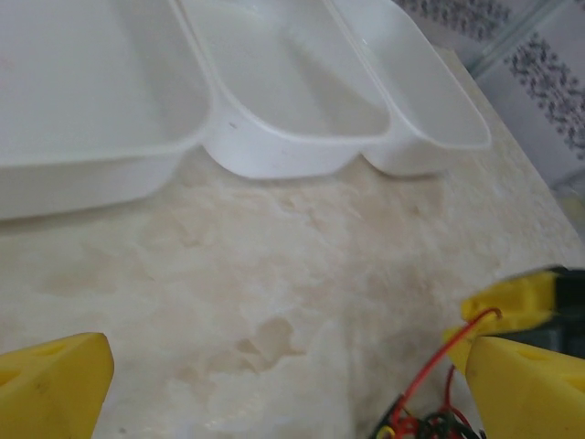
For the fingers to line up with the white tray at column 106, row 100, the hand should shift 12.3 cm left.
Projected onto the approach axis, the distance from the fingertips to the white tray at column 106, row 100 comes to 18.1 cm.
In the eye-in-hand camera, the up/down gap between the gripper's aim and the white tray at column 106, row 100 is 4.1 cm up.
